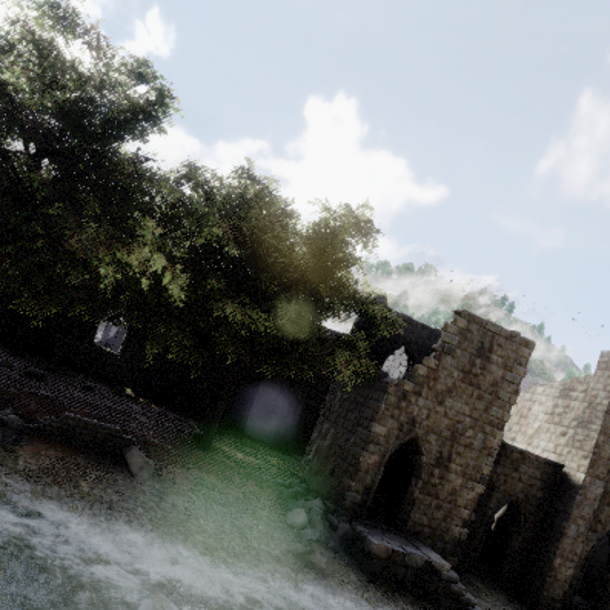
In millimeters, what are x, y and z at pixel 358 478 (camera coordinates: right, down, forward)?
(2167, 7120, 19334)

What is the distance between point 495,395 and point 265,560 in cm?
1240

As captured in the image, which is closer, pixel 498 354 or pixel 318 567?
pixel 318 567

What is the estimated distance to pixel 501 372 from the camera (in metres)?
21.5

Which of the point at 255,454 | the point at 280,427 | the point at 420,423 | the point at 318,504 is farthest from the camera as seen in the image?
the point at 280,427

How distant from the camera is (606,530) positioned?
2305 cm

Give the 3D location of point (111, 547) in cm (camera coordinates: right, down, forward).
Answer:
(-484, 610, 1149)

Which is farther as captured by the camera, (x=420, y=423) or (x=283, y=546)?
(x=420, y=423)

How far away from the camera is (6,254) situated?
15.5 m

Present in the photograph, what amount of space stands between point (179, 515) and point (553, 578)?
708 inches

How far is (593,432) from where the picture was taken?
23.0 meters

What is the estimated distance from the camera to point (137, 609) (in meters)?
9.98

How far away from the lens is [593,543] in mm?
22837

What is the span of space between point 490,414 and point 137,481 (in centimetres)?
1480

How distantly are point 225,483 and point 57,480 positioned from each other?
21.3 ft

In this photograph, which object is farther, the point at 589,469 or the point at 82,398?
the point at 589,469

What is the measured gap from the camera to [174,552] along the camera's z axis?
12532 millimetres

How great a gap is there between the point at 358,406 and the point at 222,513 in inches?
322

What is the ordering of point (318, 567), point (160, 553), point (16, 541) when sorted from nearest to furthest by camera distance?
point (16, 541), point (160, 553), point (318, 567)

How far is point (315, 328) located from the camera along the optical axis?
2158cm

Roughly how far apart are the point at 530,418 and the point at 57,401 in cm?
2398

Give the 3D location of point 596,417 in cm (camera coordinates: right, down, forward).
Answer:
(1368, 542, 2324)

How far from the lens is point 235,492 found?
57.9 feet
